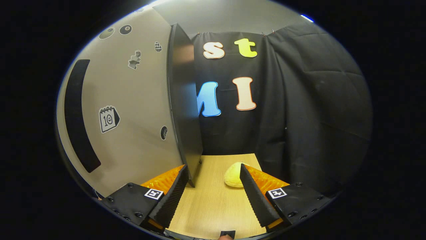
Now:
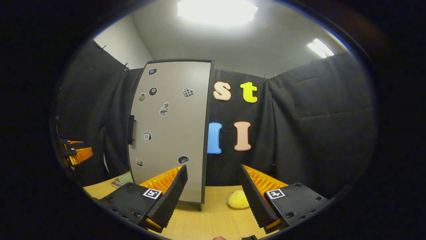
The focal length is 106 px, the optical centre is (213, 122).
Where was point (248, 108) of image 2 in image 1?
[247, 63]
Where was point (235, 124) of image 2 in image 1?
[233, 80]
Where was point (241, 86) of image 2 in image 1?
[236, 42]
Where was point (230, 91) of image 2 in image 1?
[222, 49]
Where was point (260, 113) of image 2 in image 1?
[263, 67]
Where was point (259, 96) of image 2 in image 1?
[259, 51]
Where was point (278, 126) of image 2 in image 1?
[287, 81]
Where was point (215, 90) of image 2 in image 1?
[204, 50]
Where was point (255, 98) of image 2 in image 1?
[254, 53]
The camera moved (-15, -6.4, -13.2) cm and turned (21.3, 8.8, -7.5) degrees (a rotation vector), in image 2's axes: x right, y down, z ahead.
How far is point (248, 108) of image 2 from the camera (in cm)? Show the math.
Match in image 1: (247, 63)
Lens distortion: too large to triangulate
Depth by eye ≈ 105.4 cm
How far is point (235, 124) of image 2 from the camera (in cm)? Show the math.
Match in image 1: (233, 80)
Lens distortion: too large to triangulate
Depth by eye ≈ 101.2 cm
